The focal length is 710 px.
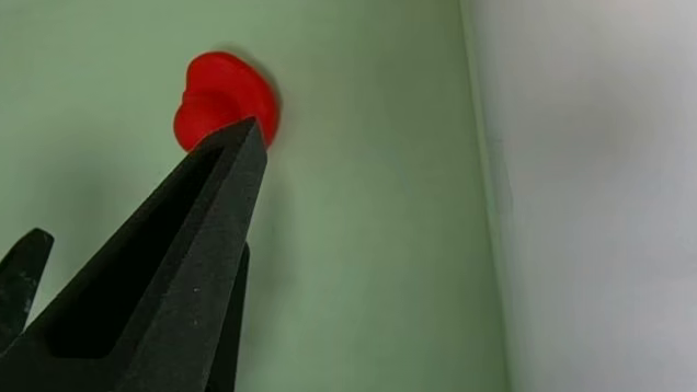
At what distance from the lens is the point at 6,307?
306 millimetres

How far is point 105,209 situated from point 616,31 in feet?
0.871

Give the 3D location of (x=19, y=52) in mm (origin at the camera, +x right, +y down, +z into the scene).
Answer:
(-174, -78, 415)

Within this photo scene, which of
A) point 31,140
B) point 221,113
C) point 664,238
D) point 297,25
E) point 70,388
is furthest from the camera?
point 31,140

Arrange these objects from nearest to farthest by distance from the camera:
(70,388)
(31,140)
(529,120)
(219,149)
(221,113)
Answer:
(70,388), (219,149), (529,120), (221,113), (31,140)

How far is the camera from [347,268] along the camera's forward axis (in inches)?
12.72

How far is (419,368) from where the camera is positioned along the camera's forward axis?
0.307m

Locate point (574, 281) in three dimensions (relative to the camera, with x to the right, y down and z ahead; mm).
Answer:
(91, 35, 278)

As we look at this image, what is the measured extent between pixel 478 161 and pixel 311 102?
0.084 metres

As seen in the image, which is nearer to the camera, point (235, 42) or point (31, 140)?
point (235, 42)

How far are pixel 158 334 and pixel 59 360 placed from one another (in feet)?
0.033

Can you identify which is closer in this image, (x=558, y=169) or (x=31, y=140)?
(x=558, y=169)

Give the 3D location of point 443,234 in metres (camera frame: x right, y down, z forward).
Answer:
(0.041, 0.017, 0.302)

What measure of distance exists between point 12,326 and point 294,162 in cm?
12.9

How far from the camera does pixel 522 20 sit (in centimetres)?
28.8

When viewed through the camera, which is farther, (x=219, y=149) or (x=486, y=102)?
(x=486, y=102)

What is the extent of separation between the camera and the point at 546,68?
0.283 metres

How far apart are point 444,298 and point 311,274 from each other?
6.4cm

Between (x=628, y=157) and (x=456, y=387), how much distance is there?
0.120m

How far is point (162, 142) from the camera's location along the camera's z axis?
37.0 cm

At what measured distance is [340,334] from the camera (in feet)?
1.065

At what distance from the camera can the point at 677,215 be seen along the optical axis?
0.259 metres

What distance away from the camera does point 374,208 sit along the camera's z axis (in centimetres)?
31.7
